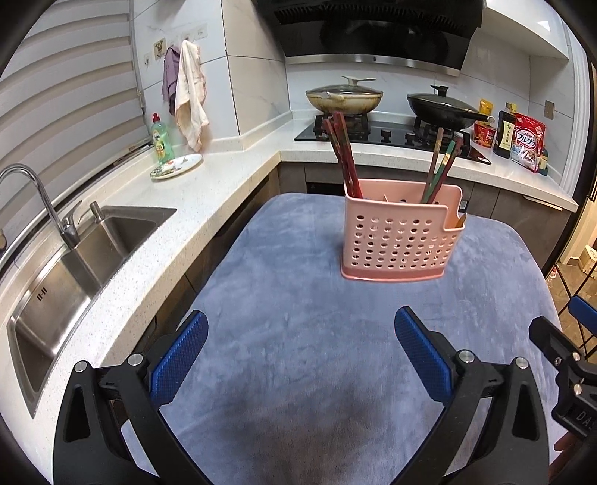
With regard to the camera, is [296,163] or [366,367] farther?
[296,163]

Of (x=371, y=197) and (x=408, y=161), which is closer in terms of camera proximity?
(x=371, y=197)

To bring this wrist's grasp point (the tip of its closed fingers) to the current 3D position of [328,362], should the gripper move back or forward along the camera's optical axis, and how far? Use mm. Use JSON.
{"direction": "forward", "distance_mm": 128}

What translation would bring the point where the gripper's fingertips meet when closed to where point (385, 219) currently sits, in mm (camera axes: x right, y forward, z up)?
(110, 147, 63)

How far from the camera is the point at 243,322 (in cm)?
31.1

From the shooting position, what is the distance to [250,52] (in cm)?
64.6

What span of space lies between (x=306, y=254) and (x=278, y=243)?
2.50 inches

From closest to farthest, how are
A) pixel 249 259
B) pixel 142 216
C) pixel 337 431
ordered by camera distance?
pixel 337 431, pixel 249 259, pixel 142 216

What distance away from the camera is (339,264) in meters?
0.39

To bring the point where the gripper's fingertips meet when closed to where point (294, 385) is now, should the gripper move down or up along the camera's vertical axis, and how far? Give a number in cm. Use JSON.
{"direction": "down", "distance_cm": 13.8}

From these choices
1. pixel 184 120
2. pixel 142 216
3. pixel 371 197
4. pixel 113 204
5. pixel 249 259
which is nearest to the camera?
pixel 371 197

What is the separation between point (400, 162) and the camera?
629mm

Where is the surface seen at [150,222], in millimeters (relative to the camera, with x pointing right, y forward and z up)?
(-356, 465, 48)

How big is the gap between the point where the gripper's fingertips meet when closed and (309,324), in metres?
0.19

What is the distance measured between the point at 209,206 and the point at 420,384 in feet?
1.62

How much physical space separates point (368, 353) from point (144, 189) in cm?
75.8

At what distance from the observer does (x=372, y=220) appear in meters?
0.28

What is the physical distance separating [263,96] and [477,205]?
0.95 meters

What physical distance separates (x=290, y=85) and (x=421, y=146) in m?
0.80

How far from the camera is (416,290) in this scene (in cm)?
33.0

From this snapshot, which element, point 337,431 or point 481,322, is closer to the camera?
point 337,431

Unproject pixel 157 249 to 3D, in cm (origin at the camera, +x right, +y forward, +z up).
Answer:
(-26.1, 36.6, -1.2)

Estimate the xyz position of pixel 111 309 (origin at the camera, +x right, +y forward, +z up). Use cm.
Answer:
(-29.6, 25.9, -10.5)

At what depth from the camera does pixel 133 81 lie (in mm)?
594

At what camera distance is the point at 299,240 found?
441mm

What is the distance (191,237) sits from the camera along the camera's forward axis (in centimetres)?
38.3

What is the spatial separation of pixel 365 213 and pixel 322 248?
153 millimetres
